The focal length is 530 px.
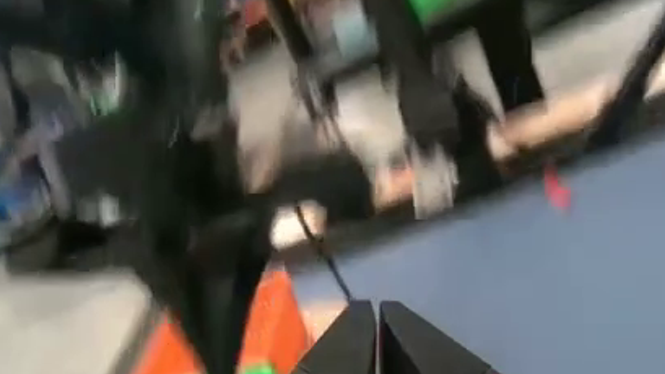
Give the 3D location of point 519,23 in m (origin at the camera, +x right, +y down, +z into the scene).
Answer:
(0.328, -0.285, 0.950)

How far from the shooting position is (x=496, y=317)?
47.0cm

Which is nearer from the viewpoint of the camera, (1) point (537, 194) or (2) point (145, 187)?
(2) point (145, 187)

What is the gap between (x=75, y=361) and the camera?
2.649 m

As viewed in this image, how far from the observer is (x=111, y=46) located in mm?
242

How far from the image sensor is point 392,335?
3.36 inches

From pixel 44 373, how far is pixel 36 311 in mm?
1026

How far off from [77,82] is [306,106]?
859 mm

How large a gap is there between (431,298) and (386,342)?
46.7 centimetres

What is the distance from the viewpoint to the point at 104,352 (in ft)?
8.448

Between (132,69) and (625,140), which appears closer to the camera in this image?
(132,69)

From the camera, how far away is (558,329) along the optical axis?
1.396 feet

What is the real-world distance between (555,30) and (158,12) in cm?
83.8

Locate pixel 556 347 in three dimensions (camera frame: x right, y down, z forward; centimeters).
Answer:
(18.0, 12.9, 41.3)

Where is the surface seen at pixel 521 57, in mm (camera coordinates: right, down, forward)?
(341, -232, 974)

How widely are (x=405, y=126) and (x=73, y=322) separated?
3.114 metres

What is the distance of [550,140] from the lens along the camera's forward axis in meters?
0.658

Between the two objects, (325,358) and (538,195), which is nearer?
(325,358)

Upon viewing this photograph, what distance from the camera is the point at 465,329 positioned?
18.82 inches

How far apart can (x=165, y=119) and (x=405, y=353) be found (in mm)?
201

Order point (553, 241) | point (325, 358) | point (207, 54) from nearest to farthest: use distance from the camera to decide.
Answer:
1. point (325, 358)
2. point (207, 54)
3. point (553, 241)

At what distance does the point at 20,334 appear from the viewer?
336.1 centimetres

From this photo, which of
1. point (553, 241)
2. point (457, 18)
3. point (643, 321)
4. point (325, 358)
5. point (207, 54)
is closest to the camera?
point (325, 358)
